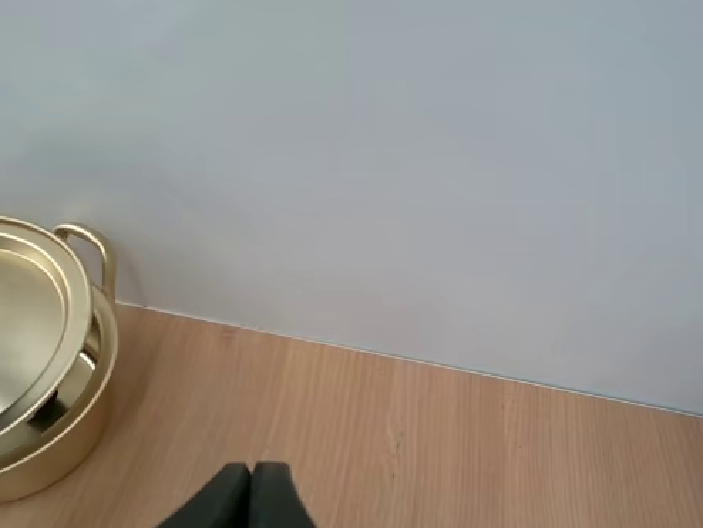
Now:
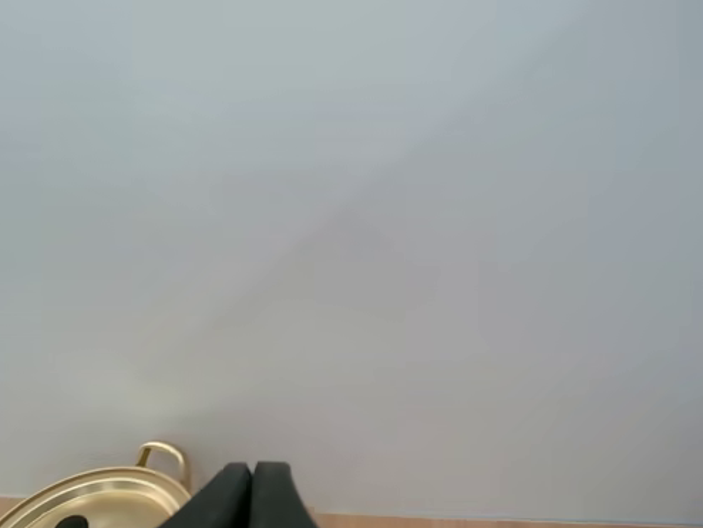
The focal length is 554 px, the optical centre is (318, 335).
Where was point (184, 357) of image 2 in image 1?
[106, 116]
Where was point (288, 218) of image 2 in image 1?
out of view
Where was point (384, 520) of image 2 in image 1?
[342, 352]
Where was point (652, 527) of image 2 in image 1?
[635, 405]
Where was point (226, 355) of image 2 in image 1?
[164, 121]
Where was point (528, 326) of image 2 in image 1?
[581, 147]
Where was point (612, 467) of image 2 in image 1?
[618, 339]
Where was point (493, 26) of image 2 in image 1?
out of view
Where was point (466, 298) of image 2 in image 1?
[508, 89]
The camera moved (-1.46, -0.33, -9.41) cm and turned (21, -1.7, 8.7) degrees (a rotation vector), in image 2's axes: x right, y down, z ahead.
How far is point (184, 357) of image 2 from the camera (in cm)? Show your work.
Match in image 1: (106, 116)
Lens distortion: small
Without the rotation = (106, 116) rotated by (-21, 1.7, -8.7) degrees = (123, 360)
Shift in x = 123 - 184 = -61 px
Pixels from centre = 123 - 318 = -195 px
Depth = (focal length · move right - pixels from centre · move ahead) / shift = (554 · (-1.46) - (-195) · (-9.41)) / (-61) = (-808.84 - 1834.95) / (-61) = -2643.79 / (-61) = 43.3 cm
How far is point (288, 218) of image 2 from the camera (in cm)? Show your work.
Match in image 1: out of view, so can't triangulate
Depth ≈ 35.8 cm
